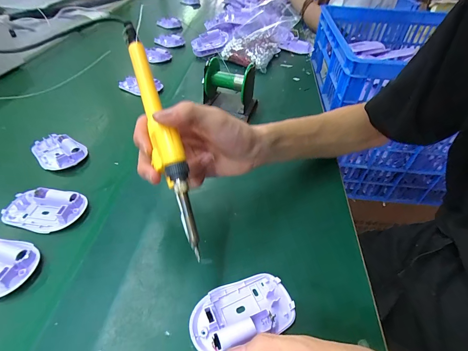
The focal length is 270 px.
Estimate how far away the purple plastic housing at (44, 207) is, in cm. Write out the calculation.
Opposite edges: (7, 206), (81, 215)
Actual size ≈ 9.0 cm
Apparent size = √((81 - 7)² + (215 - 206)²) = 75 px
Depth = focal length · actual size / apparent size = 270 · 9.0 / 75 = 32.4 cm
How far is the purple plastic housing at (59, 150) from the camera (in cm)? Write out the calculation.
Opposite edges: (31, 152), (88, 152)
Actual size ≈ 8.5 cm
Apparent size = 88 - 31 = 57 px
Depth = focal length · actual size / apparent size = 270 · 8.5 / 57 = 40.3 cm
